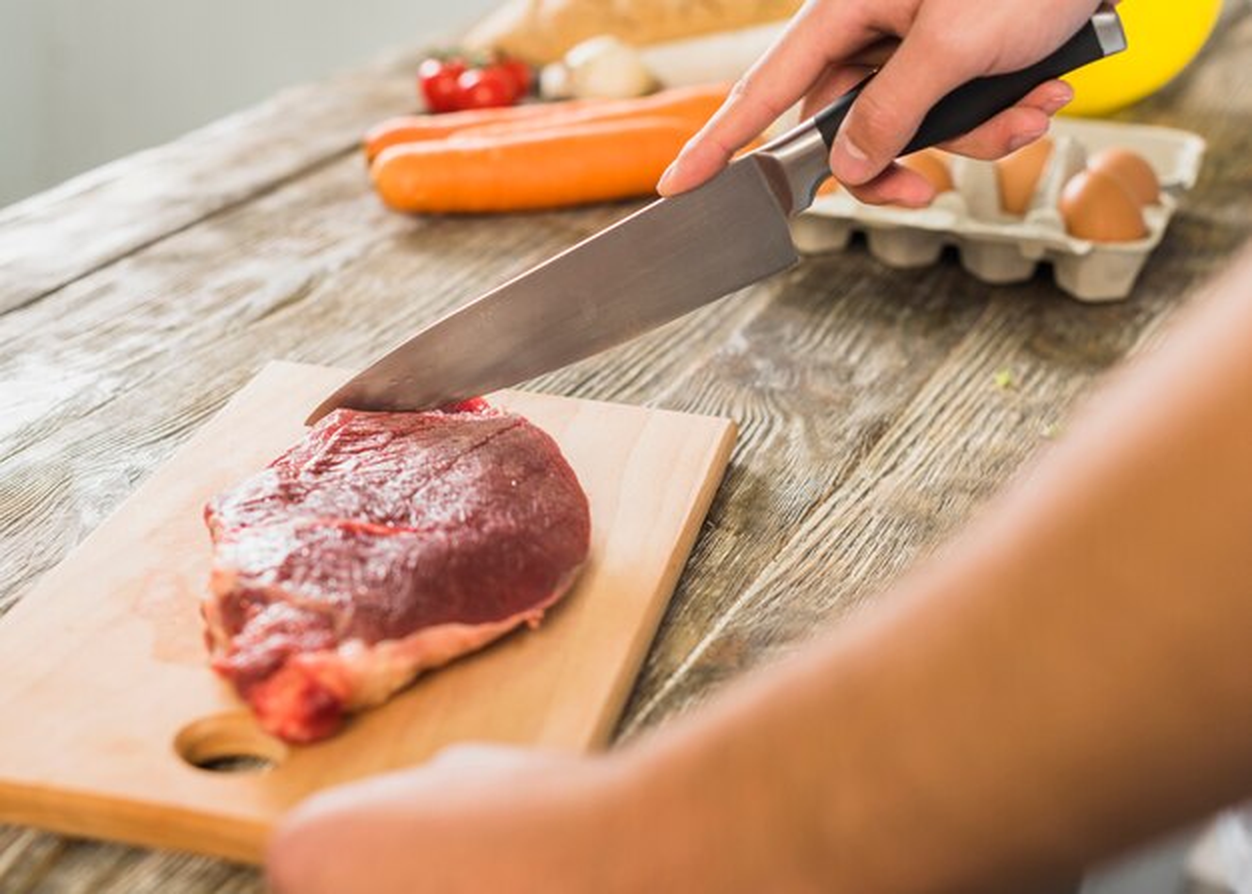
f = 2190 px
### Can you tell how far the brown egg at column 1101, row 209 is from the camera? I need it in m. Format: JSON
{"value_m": 1.046}

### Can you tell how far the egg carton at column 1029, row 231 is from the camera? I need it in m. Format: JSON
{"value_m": 1.044}

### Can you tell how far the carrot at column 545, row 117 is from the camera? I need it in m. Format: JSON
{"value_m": 1.254}

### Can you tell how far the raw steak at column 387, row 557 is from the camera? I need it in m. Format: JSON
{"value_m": 0.799}

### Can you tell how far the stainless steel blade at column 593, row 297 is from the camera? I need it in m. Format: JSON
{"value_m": 0.894}

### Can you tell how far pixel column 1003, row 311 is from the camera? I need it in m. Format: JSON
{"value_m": 1.068}

